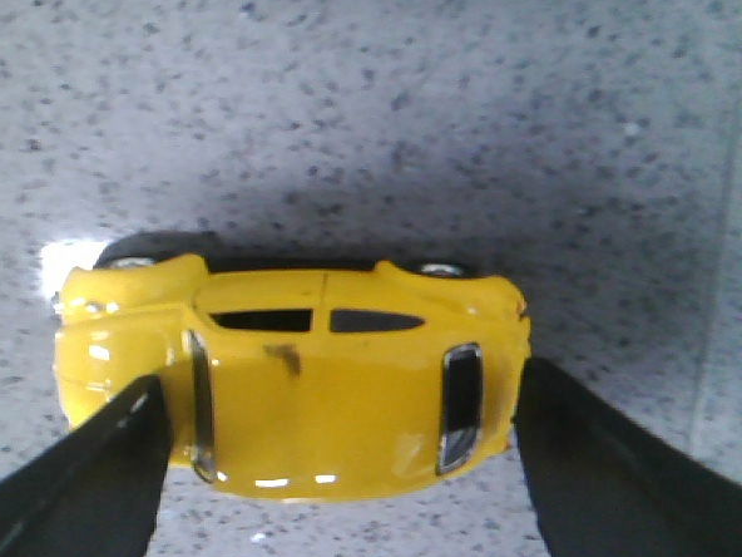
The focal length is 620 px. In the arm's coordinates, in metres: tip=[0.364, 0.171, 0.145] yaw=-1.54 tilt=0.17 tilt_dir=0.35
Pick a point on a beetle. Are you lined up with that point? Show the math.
Beetle: pixel (302, 374)
Going straight down, the gripper lands at: (352, 414)
Offset right in the image ≈ -0.009 m
Offset up in the image ≈ 0.010 m
Image right, in the arm's axes = (cos(yaw), sin(yaw)) = (cos(-1.54), sin(-1.54)) = (0.031, -1.000)
Image up, in the arm's axes = (-sin(yaw), cos(yaw)) = (1.000, 0.031)
Move = offset right · image right + offset up · image up = -0.009 · (0.031, -1.000) + 0.010 · (1.000, 0.031) = (0.010, 0.009) m
Goal = tip + move = (0.364, 0.171) + (0.010, 0.009) = (0.374, 0.180) m
Length of the move = √(0.010² + 0.009²) = 0.013 m
Lined up (within 0.02 m)? 0.013 < 0.02, so yes
